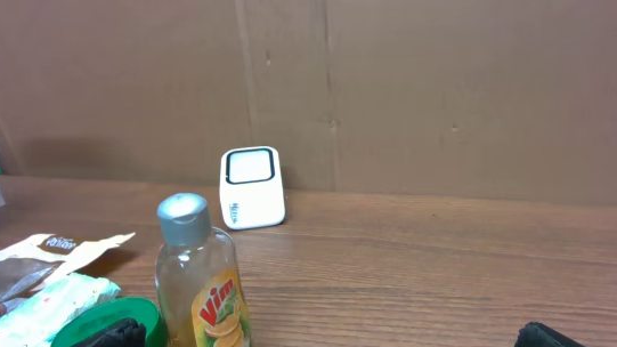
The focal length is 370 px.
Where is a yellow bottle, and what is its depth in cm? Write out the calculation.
Position in the image: (202, 304)
Edges: (161, 307), (241, 290)
Size in pixels = √((241 - 161)² + (307 - 290)²) = 82 px
True size ≈ 5.5 cm
Distance from the camera = focal length · true size / size in pixels = 370 · 5.5 / 82 = 24.8 cm
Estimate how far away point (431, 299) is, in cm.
38.7
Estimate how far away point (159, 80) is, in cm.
65.8
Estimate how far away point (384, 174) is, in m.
0.622
